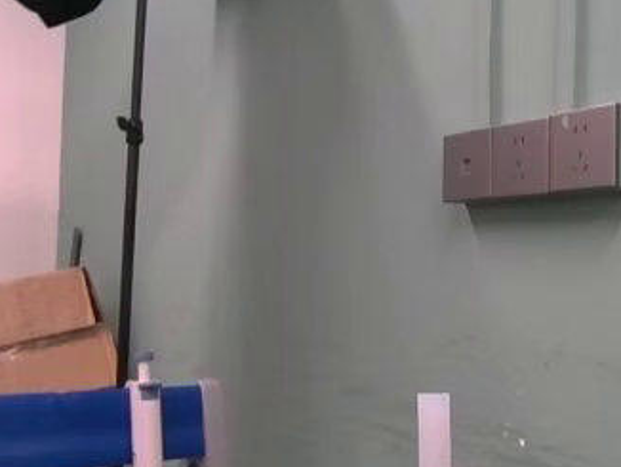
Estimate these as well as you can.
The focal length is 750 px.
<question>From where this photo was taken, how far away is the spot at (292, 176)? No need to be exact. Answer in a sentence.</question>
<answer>I'd say 1324 millimeters.</answer>
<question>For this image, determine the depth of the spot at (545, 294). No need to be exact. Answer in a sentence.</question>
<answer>The camera is 838 millimeters from the spot at (545, 294).</answer>
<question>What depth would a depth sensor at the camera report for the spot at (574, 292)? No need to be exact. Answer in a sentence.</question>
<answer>It's 804 millimeters away.</answer>
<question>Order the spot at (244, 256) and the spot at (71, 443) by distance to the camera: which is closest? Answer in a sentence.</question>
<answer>That's the spot at (71, 443).</answer>
